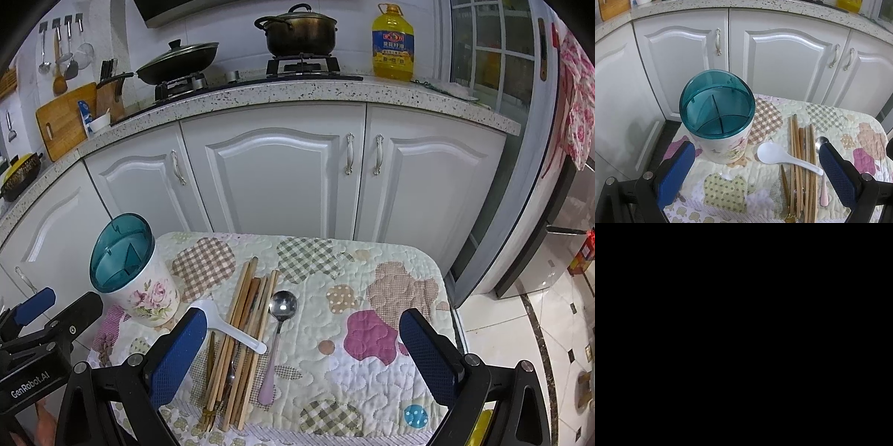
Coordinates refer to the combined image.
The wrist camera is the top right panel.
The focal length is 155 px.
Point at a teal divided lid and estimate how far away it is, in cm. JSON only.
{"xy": [717, 104], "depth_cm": 28.1}
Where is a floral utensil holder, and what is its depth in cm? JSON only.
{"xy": [724, 147], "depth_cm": 22.1}
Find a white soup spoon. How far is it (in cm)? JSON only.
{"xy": [784, 158], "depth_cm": 30.3}
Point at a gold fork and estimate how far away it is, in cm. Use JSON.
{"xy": [788, 202], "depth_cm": 23.4}
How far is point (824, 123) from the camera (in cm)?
38.0
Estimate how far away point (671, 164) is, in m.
0.077
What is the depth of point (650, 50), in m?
0.544
